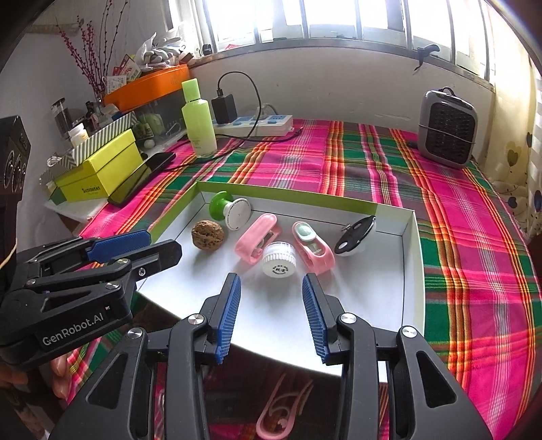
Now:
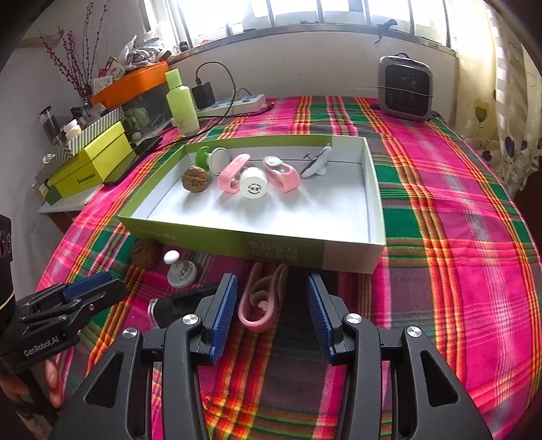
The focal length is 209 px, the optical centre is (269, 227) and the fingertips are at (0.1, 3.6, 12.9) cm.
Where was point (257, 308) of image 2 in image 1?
[276, 422]
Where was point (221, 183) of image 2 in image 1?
[239, 251]
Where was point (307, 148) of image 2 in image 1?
[345, 213]
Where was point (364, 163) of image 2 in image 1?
[408, 243]
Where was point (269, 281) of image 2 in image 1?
[293, 398]
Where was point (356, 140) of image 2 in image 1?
[403, 211]
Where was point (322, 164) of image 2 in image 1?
[363, 245]
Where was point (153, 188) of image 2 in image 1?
[159, 236]
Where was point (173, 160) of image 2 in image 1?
[184, 200]
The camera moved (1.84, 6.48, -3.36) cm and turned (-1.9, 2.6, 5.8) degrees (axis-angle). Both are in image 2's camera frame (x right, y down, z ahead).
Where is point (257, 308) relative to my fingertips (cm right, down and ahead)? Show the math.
Same point in image 1: (276, 422)
Lens distortion: too large to triangulate
Estimated depth ≈ 13.0 cm
Right of the camera ≈ -0.7 cm
Down from the camera ≈ 5.3 cm
Offset = (right, down, depth) - fingertips = (-0.7, 5.3, 13.0) - (0.1, 3.6, 12.9) = (-0.8, 1.7, 0.1) cm
If I closed now, would that point be between the fingertips? maybe
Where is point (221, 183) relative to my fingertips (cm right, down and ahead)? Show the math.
Same point in image 1: (239, 251)
Lens distortion: small
Without the rotation = (239, 251) rotated by (1.9, -2.6, -5.8) degrees = (232, 248)
Disparity in y = 248 - 183 = 65 px
Pixels from centre = 248 - 227 = 21 px
Depth = (focal length * move down - pixels from centre * move ahead) / disparity = (209 * 6.48 - 21 * (-3.36)) / 65 = (1354.32 - (-70.56)) / 65 = 1424.88 / 65 = 21.9 cm
Right of the camera ≈ -5.2 cm
Down from the camera ≈ -4.8 cm
Offset = (right, down, depth) - fingertips = (-5.2, -4.8, 21.9) - (0.1, 3.6, 12.9) = (-5.3, -8.4, 9.0) cm
If I closed now, would that point be between the fingertips? no
